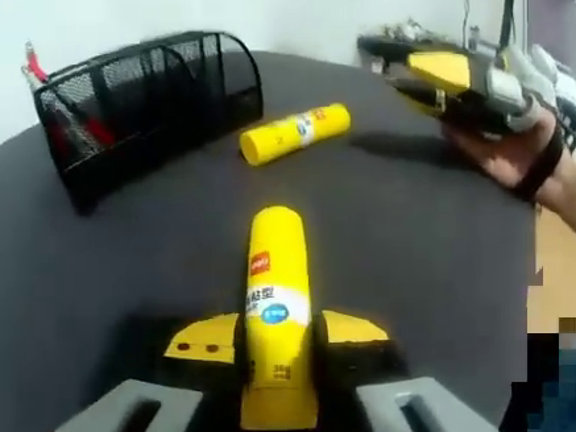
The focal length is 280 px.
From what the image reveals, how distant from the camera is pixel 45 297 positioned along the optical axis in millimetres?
125

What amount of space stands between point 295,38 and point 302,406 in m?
0.97

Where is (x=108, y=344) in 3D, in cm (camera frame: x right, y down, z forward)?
(-9.2, 7.1, 11.4)

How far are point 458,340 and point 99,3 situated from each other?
689mm

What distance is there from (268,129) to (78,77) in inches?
7.42

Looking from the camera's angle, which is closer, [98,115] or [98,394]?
[98,394]

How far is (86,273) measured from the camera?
5.67 inches

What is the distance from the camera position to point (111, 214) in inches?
7.30

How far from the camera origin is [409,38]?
3.343 ft

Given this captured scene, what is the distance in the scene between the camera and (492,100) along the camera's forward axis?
162 millimetres

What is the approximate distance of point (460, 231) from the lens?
0.18m

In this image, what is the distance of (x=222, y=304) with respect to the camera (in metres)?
0.14

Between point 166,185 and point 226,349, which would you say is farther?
point 166,185

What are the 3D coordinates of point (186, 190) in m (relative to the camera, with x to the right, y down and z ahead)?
(-0.079, -0.019, 0.208)

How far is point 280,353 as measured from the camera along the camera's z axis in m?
0.10

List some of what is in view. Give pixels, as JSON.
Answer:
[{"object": "black mesh holder", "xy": [140, 106]}, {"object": "dark round worktop", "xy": [3, 285]}]

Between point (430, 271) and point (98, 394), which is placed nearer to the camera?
point (98, 394)

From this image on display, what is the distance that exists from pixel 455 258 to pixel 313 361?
121 mm
